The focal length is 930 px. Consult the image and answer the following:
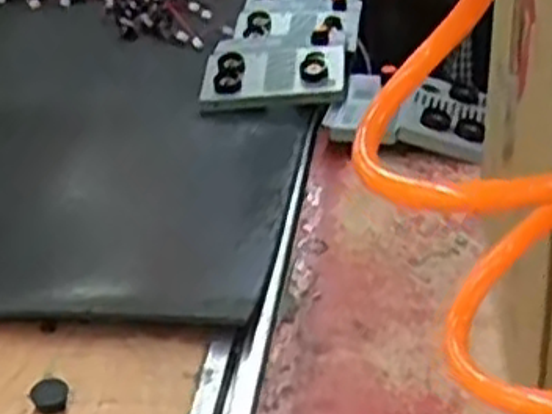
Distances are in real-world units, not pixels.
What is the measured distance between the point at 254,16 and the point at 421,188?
0.818 meters

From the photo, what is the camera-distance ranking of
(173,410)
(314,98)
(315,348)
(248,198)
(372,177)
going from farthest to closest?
(314,98)
(248,198)
(315,348)
(173,410)
(372,177)

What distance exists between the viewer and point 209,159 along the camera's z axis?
2.729ft

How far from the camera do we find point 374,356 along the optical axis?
25.10 inches

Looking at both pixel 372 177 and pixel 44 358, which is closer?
pixel 372 177

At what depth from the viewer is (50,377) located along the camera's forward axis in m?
0.608

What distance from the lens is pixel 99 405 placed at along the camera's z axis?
594 mm

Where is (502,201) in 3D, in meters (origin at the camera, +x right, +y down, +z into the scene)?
(0.063, -0.002, 0.263)

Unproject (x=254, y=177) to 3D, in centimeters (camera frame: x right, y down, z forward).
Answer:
(-1.8, -2.4, 78.2)

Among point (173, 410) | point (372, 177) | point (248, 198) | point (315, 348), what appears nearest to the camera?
point (372, 177)

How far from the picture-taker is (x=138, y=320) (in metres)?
0.650

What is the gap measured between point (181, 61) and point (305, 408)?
590 mm

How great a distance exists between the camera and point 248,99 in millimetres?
916

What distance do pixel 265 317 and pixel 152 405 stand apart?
0.357 feet

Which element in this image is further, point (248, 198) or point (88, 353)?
point (248, 198)

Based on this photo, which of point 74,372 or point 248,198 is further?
point 248,198

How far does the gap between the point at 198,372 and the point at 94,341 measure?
0.272ft

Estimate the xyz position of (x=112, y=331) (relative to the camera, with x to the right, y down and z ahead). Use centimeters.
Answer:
(-11.4, 8.7, 64.9)

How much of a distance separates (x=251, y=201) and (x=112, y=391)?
0.232 metres

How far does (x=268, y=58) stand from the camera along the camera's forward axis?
3.109 feet

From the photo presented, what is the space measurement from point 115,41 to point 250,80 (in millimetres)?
310

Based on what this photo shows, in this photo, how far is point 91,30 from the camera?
47.66 inches

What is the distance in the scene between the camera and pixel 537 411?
0.273 meters
